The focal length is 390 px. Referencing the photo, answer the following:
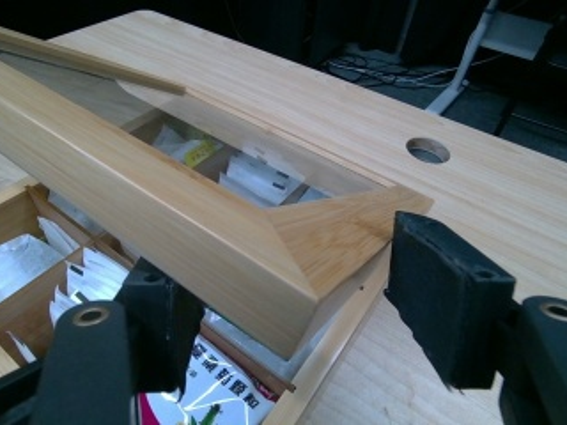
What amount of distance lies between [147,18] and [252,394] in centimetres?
65.3

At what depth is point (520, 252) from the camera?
1.146 ft

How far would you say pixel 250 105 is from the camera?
1.567ft

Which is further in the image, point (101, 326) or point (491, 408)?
point (491, 408)

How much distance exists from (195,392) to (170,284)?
4.89 inches

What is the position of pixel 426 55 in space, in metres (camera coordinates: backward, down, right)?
(-2.191, -0.881, 0.798)

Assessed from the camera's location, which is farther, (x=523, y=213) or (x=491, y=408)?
(x=523, y=213)

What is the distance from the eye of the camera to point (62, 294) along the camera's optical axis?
0.197 m

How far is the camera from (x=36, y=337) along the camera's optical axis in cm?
19.9

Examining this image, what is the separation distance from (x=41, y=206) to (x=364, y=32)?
2.348m

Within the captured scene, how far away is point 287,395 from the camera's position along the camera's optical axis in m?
0.171

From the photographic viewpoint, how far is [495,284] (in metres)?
0.069

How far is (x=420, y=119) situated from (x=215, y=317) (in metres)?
0.398

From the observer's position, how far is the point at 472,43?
1.721m

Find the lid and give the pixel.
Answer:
(316, 239)

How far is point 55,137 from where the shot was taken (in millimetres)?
79

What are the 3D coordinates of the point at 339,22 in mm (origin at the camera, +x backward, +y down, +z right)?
(-2029, -1001, 291)
